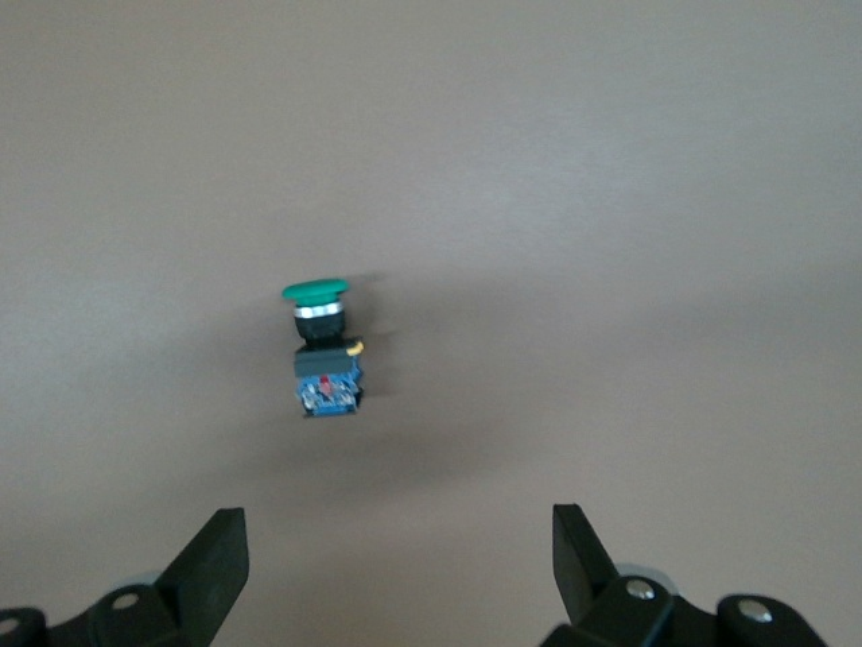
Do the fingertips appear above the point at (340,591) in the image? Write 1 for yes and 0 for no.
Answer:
1
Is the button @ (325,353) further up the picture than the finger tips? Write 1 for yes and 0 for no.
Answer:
1
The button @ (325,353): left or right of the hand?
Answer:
left
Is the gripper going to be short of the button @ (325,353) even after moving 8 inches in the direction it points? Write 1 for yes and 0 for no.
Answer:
0
